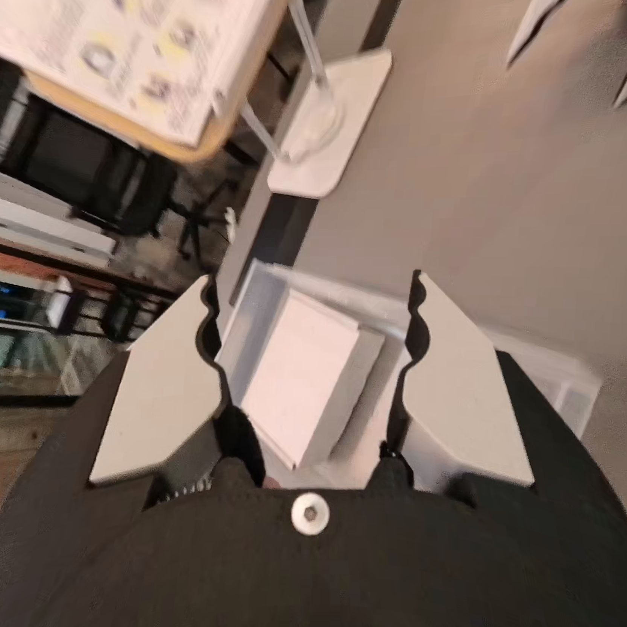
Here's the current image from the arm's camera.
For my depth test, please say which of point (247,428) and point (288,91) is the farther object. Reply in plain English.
Given point (247,428) and point (288,91), the farther one from the lens is point (288,91).
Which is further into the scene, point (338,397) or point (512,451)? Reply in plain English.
Of point (338,397) and point (512,451), the one farther from the camera is point (338,397).
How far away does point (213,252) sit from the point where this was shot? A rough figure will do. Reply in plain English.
By my estimate, point (213,252) is 209 cm from the camera.
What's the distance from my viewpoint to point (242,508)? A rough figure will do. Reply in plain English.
Point (242,508) lies at roughly 5 cm from the camera.
